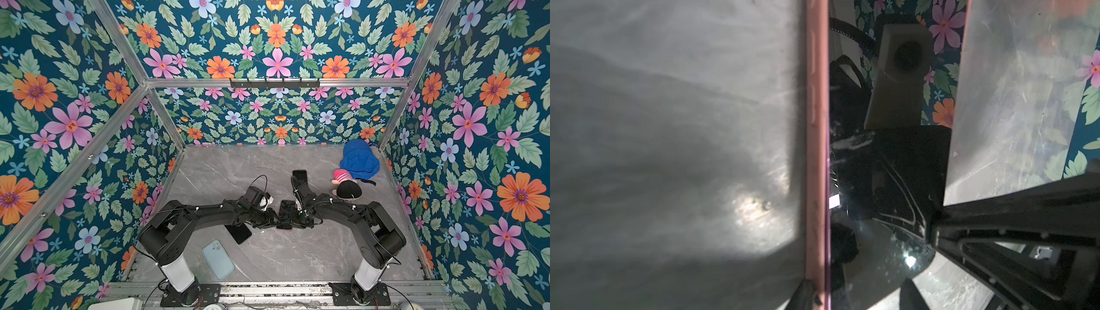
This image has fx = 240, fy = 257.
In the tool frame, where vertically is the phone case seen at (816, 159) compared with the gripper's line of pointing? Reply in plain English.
48 mm up.

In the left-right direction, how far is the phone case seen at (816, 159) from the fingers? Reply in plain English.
It comes to 14 mm left.

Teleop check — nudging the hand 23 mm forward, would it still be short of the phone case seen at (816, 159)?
No.

